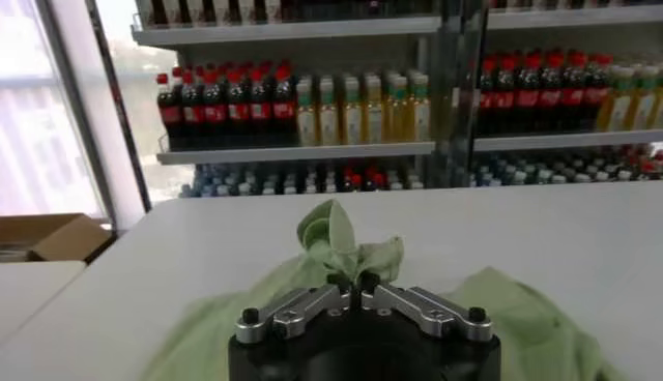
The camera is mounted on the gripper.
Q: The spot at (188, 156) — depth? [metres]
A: roughly 1.09m
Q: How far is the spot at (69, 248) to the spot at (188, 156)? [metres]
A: roughly 1.09m
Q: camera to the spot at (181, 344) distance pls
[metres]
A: roughly 0.29m
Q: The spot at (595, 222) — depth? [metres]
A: roughly 0.47m
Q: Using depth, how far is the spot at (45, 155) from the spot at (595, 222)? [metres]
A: roughly 2.30m
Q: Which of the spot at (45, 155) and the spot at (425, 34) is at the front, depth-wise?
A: the spot at (425, 34)
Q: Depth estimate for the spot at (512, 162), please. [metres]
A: roughly 1.27m
